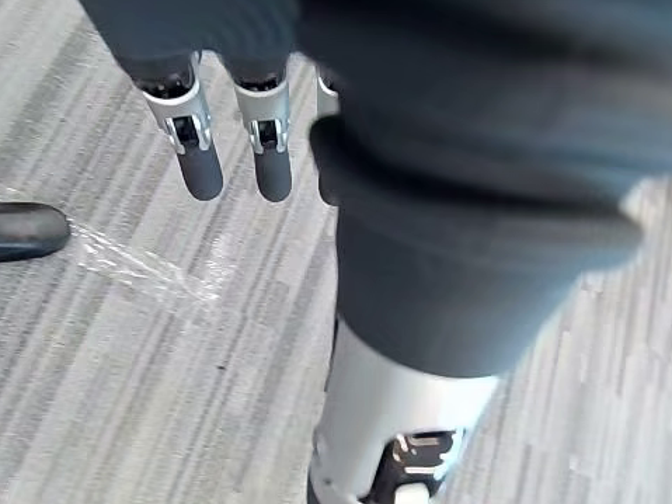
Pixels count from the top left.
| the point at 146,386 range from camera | 22.1 inches |
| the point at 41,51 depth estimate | 21.3 inches |
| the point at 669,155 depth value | 1.9 inches |
